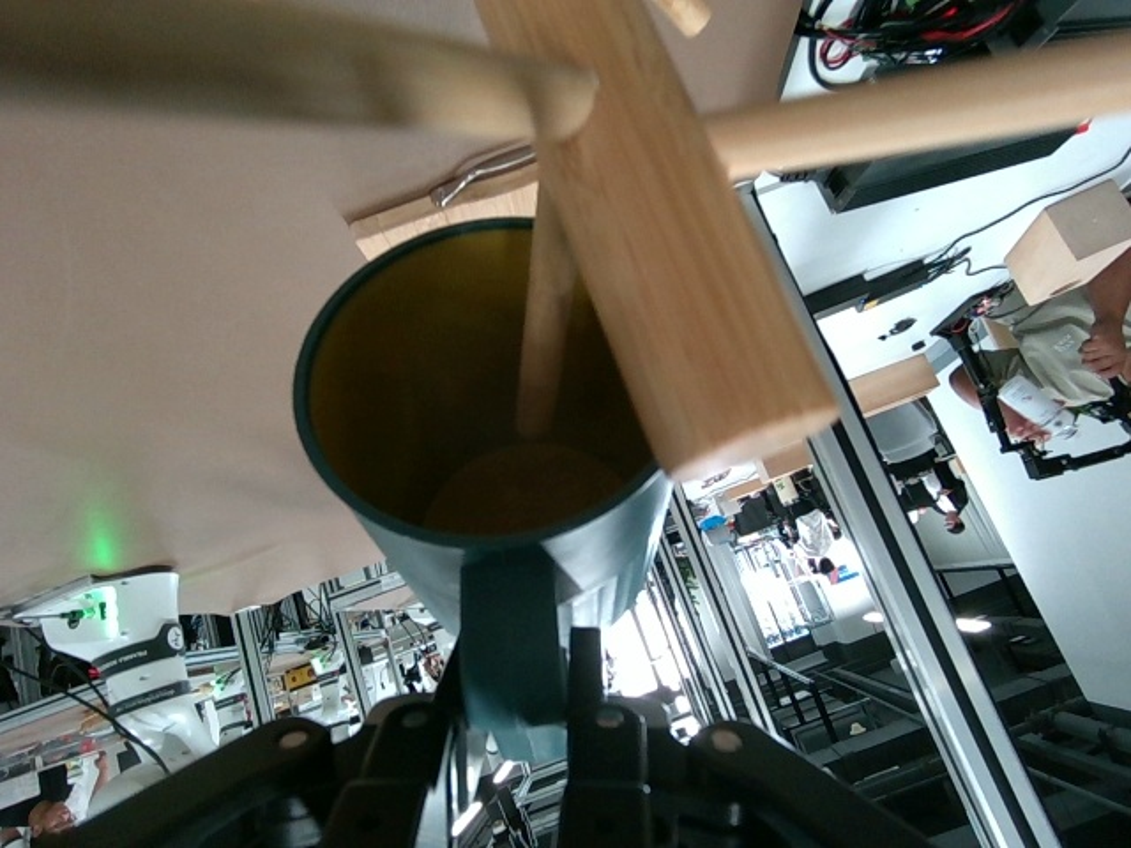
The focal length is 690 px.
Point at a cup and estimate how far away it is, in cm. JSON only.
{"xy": [523, 539], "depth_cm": 11.7}
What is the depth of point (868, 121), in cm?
9.1
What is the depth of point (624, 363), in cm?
9.3
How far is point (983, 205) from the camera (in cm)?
89.0
